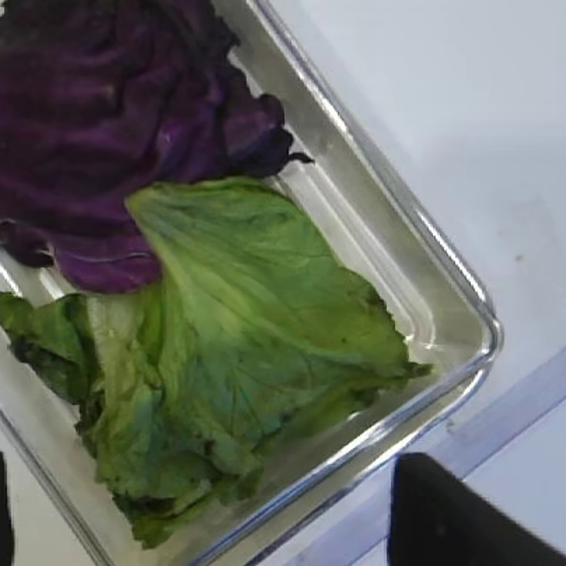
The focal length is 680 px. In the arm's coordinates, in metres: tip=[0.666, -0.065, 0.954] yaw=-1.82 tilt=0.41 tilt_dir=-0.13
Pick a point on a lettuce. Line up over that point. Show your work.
Lettuce: at (195, 374)
Where the gripper would land: (213, 432)
Gap right in the picture ≈ -0.005 m
Gap up in the picture ≈ 0.017 m
Picture right, in the arm's axes = (cos(yaw), sin(yaw)) = (cos(-1.82), sin(-1.82)) = (-0.247, -0.969)
Picture up, in the arm's axes = (-sin(yaw), cos(yaw)) = (0.969, -0.247)
Move = gap right × picture right + gap up × picture up = -0.005 × (-0.247, -0.969) + 0.017 × (0.969, -0.247) = (0.018, 0.001) m
New position = tip + move = (0.666, -0.065) + (0.018, 0.001) = (0.684, -0.064) m
Distance to move = √(0.018² + 0.001²) = 0.018 m
Lined up before the move (within 0.02 m)? 0.018 < 0.02, so yes
